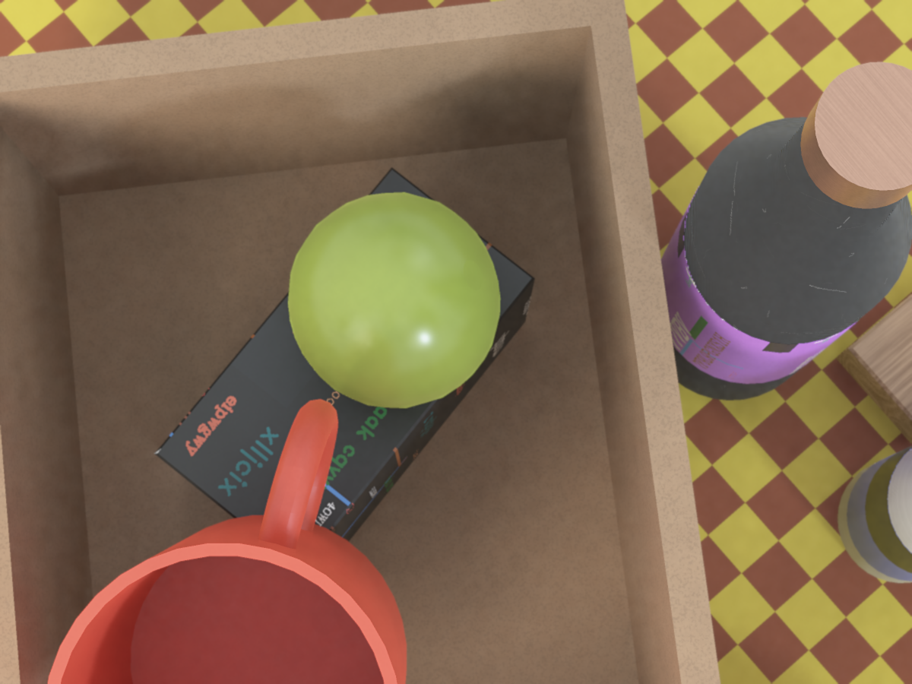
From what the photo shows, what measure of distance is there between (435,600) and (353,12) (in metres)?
0.21

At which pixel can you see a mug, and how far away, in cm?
(248, 597), 54.9 cm

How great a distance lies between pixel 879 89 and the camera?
42.0cm

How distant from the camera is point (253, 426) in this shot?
1.838 ft

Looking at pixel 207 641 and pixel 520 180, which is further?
pixel 520 180

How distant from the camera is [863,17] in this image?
0.67 metres

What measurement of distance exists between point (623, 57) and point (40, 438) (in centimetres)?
21.1

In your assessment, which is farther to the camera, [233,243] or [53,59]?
[233,243]

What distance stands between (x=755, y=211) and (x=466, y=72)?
125 mm

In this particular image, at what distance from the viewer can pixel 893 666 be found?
0.63 meters

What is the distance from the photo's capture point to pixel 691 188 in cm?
65.4

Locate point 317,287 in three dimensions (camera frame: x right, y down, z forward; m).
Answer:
(-0.038, -0.015, 0.513)

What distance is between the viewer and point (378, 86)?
57.0 cm

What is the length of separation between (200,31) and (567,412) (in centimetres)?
18.9

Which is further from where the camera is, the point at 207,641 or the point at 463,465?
the point at 463,465

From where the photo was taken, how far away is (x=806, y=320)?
500mm

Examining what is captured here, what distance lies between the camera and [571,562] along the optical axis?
2.061 ft

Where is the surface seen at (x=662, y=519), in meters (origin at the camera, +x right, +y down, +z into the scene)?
(0.057, 0.049, 0.514)
